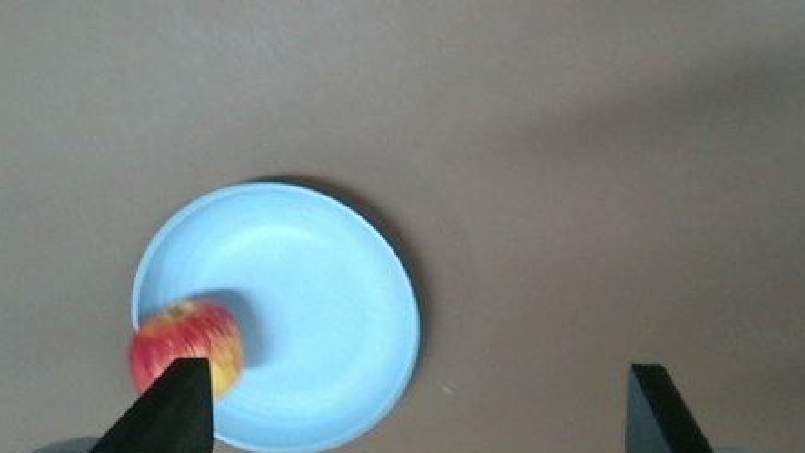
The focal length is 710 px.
Distance from the fingertips to the light blue plate seen at x=306, y=304: 36.4 centimeters.
